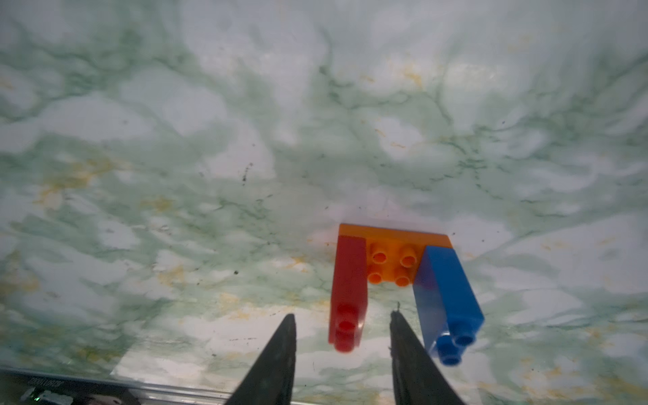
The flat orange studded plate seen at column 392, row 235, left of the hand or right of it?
right
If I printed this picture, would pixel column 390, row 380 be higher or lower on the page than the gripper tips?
Lower.
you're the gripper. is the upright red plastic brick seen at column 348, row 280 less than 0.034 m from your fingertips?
Yes.
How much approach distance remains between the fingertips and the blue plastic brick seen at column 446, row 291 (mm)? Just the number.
11
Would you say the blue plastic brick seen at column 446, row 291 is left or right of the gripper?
right
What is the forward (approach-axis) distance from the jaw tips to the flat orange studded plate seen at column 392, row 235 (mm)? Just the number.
42
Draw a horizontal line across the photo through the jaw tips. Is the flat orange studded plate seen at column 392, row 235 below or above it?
Above.
